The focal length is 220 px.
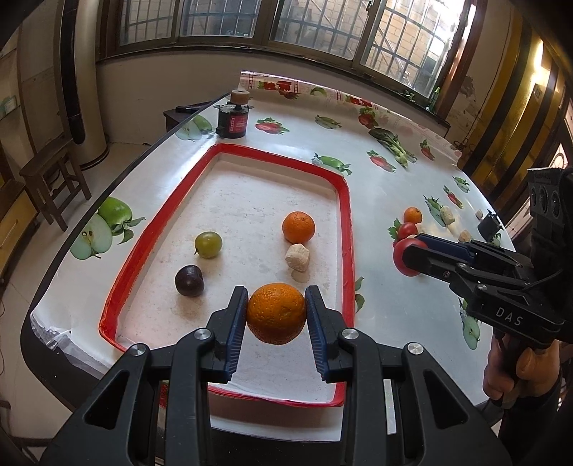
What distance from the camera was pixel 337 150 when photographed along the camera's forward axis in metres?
0.440

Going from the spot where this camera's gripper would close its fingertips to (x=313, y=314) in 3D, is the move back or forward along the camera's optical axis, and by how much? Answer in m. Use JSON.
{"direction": "back", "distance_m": 0.034}

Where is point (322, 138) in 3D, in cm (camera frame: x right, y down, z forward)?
(10.9, -22.4, 46.7)

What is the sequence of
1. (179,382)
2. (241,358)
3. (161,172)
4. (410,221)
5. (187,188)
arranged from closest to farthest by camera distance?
(179,382) → (241,358) → (187,188) → (161,172) → (410,221)

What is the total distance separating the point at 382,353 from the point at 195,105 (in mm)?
1449

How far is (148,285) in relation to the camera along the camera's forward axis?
0.185m

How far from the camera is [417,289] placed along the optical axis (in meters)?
0.248

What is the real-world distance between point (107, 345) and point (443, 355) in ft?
1.226

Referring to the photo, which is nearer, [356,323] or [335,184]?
[356,323]

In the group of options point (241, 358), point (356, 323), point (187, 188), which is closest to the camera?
point (241, 358)

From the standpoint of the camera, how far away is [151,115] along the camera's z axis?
138.3cm

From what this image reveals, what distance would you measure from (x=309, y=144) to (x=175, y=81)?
4.615 ft

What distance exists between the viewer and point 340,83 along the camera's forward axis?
1.094 m

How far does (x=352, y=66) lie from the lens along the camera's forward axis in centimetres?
105.6

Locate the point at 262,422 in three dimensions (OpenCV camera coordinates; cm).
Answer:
(-1.0, 14.8, 12.8)

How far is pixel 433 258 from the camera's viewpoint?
0.130 m

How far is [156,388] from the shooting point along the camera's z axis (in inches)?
2.45

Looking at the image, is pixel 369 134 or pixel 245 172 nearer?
pixel 245 172

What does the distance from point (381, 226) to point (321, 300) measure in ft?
0.831

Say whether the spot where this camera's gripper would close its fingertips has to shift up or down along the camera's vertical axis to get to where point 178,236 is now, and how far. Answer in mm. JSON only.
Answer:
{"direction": "up", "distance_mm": 33}

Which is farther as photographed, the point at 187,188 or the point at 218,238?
the point at 187,188

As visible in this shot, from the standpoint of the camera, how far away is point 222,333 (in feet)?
0.264

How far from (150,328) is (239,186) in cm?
21.2

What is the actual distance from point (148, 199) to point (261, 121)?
13.18 inches

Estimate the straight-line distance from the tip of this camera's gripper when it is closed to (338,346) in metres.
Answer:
0.061

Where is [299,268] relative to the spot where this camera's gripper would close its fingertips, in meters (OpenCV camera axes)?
(0.026, -0.001, 0.093)

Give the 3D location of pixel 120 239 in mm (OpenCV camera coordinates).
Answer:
(-175, 5, 206)
